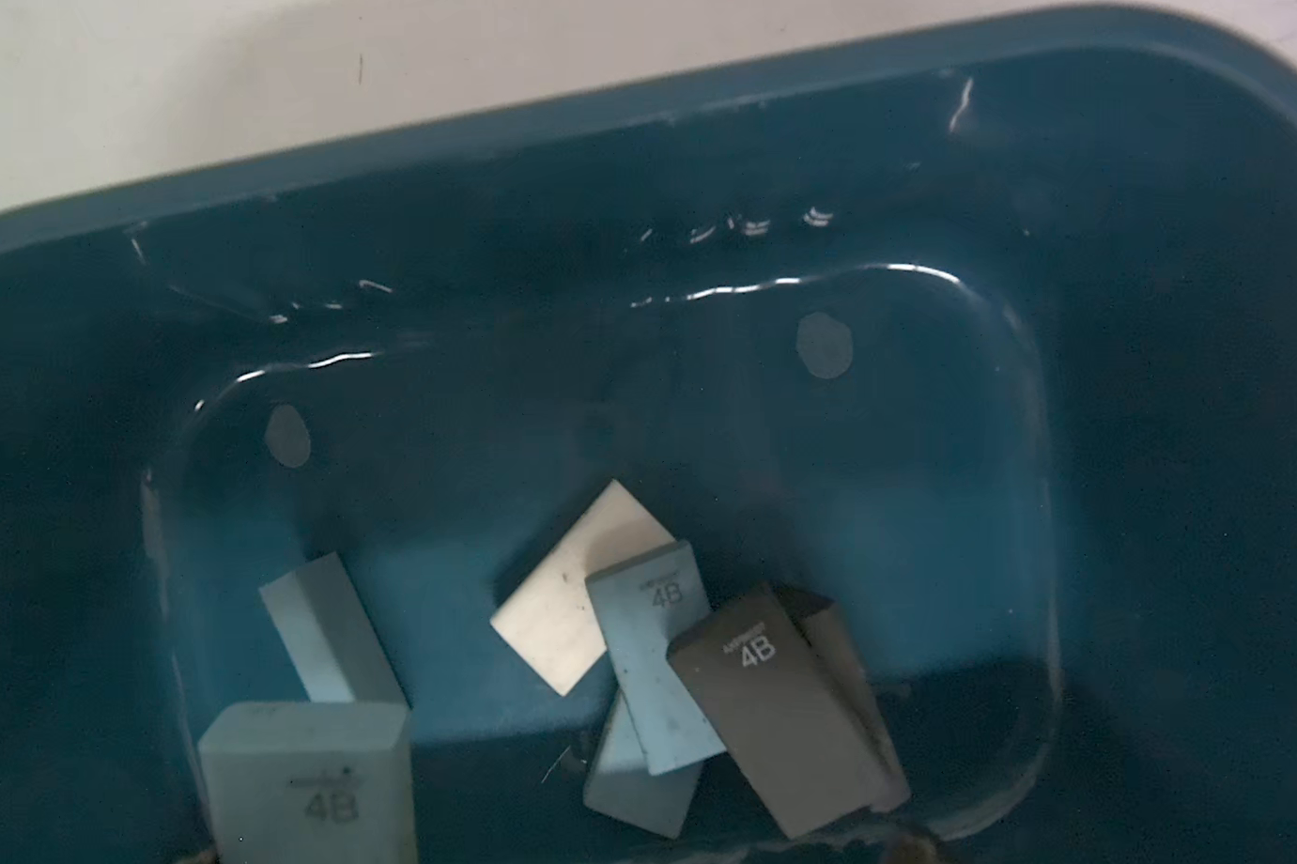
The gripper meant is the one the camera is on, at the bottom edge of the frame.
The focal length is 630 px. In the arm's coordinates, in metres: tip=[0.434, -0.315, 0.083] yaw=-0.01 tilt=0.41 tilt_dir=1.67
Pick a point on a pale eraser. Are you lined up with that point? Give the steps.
Pale eraser: pixel (650, 802)
Going straight down, the gripper lands at: (588, 695)
Gap right in the picture ~ 0.015 m
Gap up in the picture ~ -0.023 m
Picture right, in the arm's axes = (cos(yaw), sin(yaw)) = (cos(-0.01), sin(-0.01)) = (1.000, -0.010)
Picture up, in the arm's axes = (-sin(yaw), cos(yaw)) = (0.010, 1.000)
Move = gap right * picture right + gap up * picture up = 0.015 * (1.000, -0.010) + (-0.023) * (0.010, 1.000) = (0.015, -0.023) m
Goal = tip + move = (0.434, -0.315) + (0.015, -0.023) = (0.449, -0.338) m
Length of the move = sqrt(0.015**2 + (-0.023)**2) = 0.027 m
Lined up (within 0.02 m)? 0.027 >= 0.02, so no
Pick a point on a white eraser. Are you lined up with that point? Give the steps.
White eraser: pixel (543, 618)
Going straight down, the gripper lands at: (588, 695)
Gap right in the picture ~ -0.010 m
Gap up in the picture ~ 0.021 m
Picture right, in the arm's axes = (cos(yaw), sin(yaw)) = (cos(-0.01), sin(-0.01)) = (1.000, -0.010)
Picture up, in the arm's axes = (-sin(yaw), cos(yaw)) = (0.010, 1.000)
Move = gap right * picture right + gap up * picture up = -0.010 * (1.000, -0.010) + 0.021 * (0.010, 1.000) = (-0.010, 0.021) m
Goal = tip + move = (0.434, -0.315) + (-0.010, 0.021) = (0.424, -0.294) m
Length of the move = sqrt((-0.010)**2 + 0.021**2) = 0.023 m
Lined up (within 0.02 m)? 0.023 >= 0.02, so no
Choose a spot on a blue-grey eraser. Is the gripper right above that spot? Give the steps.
Blue-grey eraser: pixel (650, 602)
Going straight down, the gripper lands at: (588, 695)
Gap right in the picture ~ 0.015 m
Gap up in the picture ~ 0.026 m
Picture right, in the arm's axes = (cos(yaw), sin(yaw)) = (cos(-0.01), sin(-0.01)) = (1.000, -0.010)
Picture up, in the arm's axes = (-sin(yaw), cos(yaw)) = (0.010, 1.000)
Move = gap right * picture right + gap up * picture up = 0.015 * (1.000, -0.010) + 0.026 * (0.010, 1.000) = (0.015, 0.026) m
Goal = tip + move = (0.434, -0.315) + (0.015, 0.026) = (0.449, -0.289) m
Length of the move = sqrt(0.015**2 + 0.026**2) = 0.030 m
Lined up (within 0.02 m)? 0.030 >= 0.02, so no
